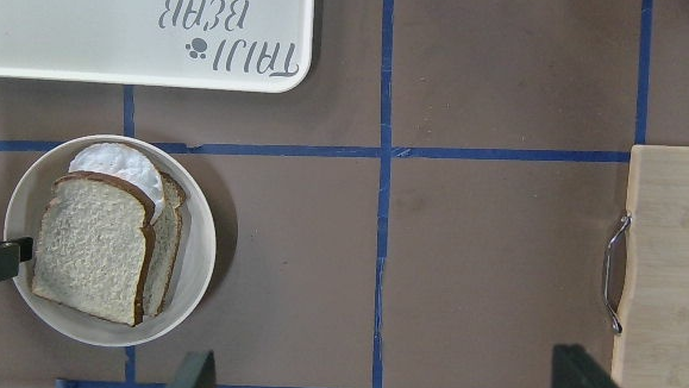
- Along the direction of approach, how far does the plate at (x=195, y=262) lie ahead of the tips? Answer in a sentence.
- Looking down the gripper's axis, the fingertips are behind the plate at (x=195, y=262) by 0.357 m.
- How far left or right of the fingertips is the plate at (x=195, y=262)? Answer in a sentence.
- The side offset from the fingertips to the plate at (x=195, y=262) works out to 0.149 m to the left.
- Please say if the bread at (x=94, y=249) is on the left or right of the tool. Answer in a sentence.
- To bring the tool in line with the bread at (x=94, y=249), nudge it left.
- Determine the axial distance between the fingertips and the bread at (x=94, y=249). Answer in a sentence.
- Measured along the approach axis, the fingertips are short of the bread at (x=94, y=249) by 0.333 m.
